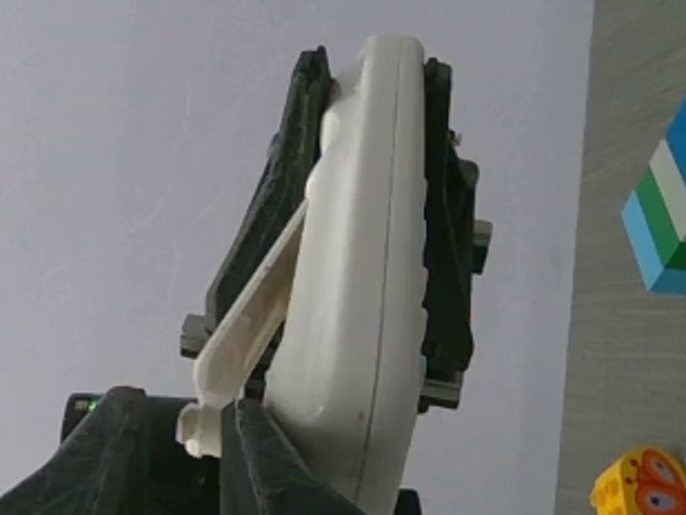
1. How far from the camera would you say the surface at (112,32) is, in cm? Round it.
about 77 cm
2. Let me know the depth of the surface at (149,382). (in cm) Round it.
about 74 cm
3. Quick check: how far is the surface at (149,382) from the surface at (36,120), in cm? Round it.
about 23 cm
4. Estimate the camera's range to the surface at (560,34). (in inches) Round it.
about 33 in
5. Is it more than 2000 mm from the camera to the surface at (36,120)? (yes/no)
no
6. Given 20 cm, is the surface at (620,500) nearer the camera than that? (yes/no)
no
